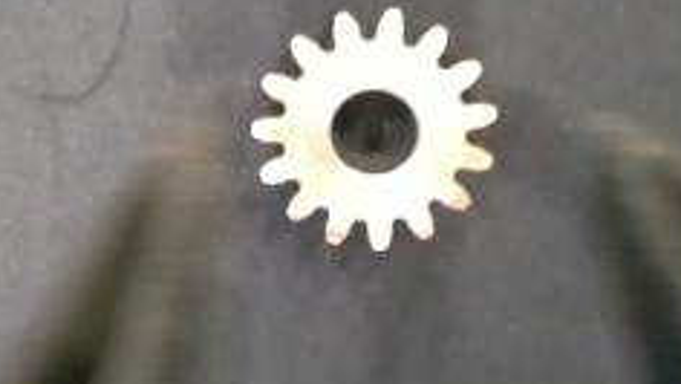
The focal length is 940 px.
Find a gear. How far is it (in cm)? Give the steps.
Location: (379, 67)
Edges: (297, 37), (434, 201)
Apparent size = sqrt((434 - 297)^2 + (201 - 37)^2) = 214 px
Real size: about 4.0 cm
Depth = focal length * real size / apparent size = 940 * 4.0 / 214 = 17.6 cm
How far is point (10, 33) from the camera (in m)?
0.183
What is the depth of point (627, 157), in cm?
11.2
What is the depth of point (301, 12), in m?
0.180
